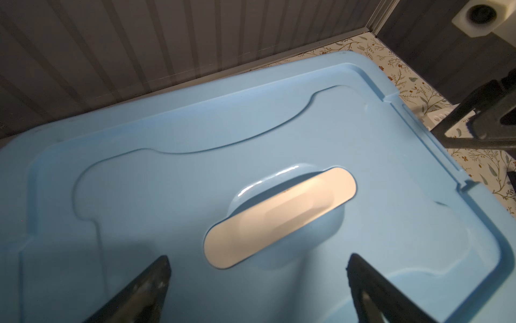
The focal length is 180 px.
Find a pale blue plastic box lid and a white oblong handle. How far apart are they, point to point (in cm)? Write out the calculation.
Pale blue plastic box lid: pixel (121, 181), depth ≈ 11.9 cm
White oblong handle: pixel (251, 230), depth ≈ 11.7 cm
Gap in the image plane ≈ 9.1 cm
Depth gap = 11.9 - 11.7 = 0.2 cm
Total distance = sqrt(gap in the image plane^2 + depth gap^2) = sqrt(9.1^2 + 0.2^2) = 9.1 cm
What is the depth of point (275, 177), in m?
0.136
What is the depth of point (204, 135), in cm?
14.4
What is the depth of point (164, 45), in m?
0.341
